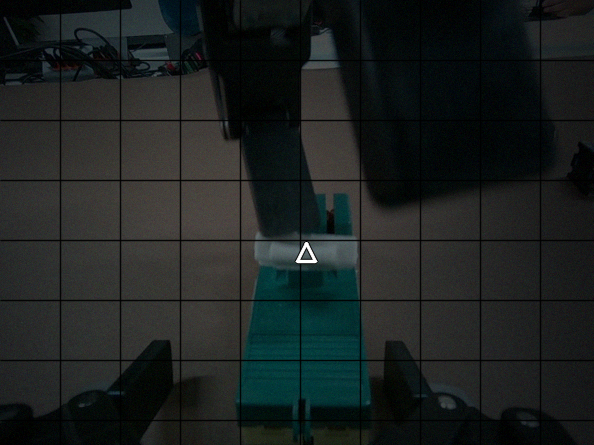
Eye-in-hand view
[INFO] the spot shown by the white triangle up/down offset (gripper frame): up 56 mm
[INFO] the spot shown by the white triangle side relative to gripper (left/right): right
